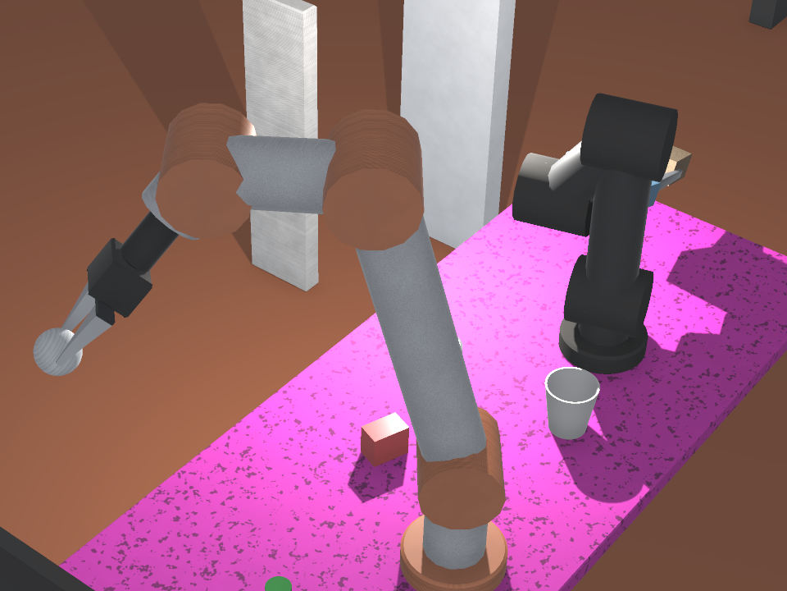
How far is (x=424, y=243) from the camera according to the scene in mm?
1787

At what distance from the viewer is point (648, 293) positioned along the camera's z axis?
2.431 metres

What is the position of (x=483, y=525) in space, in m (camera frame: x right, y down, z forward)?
(0.115, 0.294, 2.059)

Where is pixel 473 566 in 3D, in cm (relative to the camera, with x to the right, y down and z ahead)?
(10.3, 35.1, 208.8)

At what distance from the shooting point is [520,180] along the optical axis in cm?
235.2

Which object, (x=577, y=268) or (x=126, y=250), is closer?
(x=126, y=250)

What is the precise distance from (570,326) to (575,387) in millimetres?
158

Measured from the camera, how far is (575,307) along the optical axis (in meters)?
2.402

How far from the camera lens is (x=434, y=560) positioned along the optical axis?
6.852 ft

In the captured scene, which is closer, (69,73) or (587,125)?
(587,125)

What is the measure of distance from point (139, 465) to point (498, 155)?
3.458 feet

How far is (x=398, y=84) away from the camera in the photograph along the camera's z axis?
4.320 meters

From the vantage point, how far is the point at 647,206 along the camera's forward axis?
2.302 m

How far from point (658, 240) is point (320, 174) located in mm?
1116

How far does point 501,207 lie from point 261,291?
2.148 ft

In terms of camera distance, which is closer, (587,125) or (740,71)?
(587,125)

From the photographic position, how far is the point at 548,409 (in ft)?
7.591
